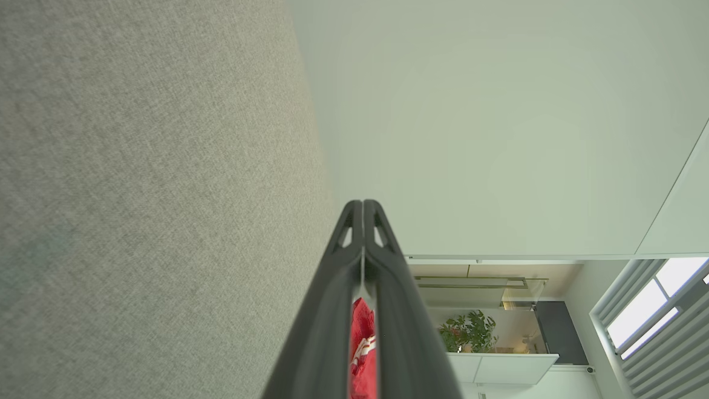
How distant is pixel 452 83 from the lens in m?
0.52

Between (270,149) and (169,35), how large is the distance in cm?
10.8

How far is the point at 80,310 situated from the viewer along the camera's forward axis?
11.2 cm

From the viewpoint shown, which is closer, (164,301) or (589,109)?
(164,301)

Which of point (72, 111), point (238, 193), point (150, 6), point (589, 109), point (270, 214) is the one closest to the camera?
point (72, 111)

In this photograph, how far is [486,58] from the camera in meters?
0.49

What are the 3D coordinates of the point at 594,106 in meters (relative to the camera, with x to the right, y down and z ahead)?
(0.455, -0.175, 0.540)

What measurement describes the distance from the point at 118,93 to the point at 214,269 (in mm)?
108

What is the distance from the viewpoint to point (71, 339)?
11.0cm

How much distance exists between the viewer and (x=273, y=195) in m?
0.24

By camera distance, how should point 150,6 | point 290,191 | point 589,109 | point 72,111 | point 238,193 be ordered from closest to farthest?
point 72,111 < point 150,6 < point 238,193 < point 290,191 < point 589,109

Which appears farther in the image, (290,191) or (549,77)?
(549,77)

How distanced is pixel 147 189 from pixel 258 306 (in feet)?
0.41

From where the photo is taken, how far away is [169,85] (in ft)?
0.47

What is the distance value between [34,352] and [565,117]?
2.385 feet

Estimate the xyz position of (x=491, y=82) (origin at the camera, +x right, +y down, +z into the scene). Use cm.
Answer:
(24.3, -20.7, 51.3)

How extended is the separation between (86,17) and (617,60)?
699mm

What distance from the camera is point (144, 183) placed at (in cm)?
13.4

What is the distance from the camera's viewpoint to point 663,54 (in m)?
0.48

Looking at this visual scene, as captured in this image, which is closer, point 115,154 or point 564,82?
point 115,154

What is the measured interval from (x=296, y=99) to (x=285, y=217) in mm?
119

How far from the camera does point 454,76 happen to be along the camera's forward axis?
1.684 feet

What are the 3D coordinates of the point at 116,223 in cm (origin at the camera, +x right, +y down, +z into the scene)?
(-10.2, 1.0, 12.3)
